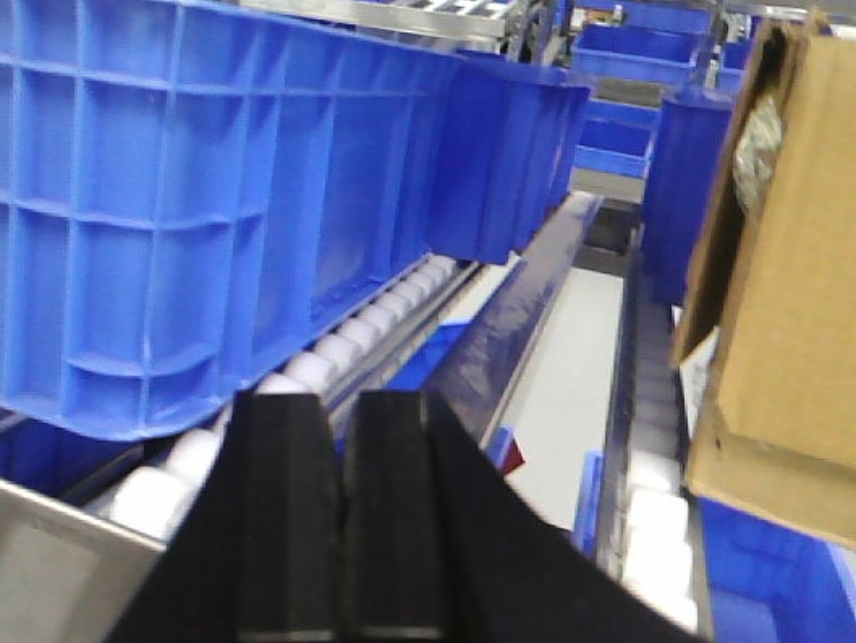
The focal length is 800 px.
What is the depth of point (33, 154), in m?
0.301
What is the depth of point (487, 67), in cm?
65.0
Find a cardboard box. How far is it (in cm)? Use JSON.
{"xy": [775, 292], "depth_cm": 31.8}
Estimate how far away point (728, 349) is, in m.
0.328
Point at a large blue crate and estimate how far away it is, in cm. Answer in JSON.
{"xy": [146, 180], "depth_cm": 29.2}
